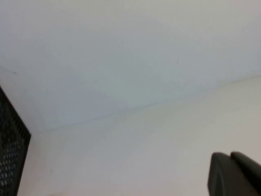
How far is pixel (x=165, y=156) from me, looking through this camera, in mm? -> 551 mm
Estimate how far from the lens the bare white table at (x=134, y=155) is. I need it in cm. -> 57.2 cm
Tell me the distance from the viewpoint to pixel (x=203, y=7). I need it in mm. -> 576 mm
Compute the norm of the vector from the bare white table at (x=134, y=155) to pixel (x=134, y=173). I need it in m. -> 0.051 m
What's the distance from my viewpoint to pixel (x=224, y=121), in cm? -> 60.7 cm
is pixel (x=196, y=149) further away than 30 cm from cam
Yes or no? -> yes
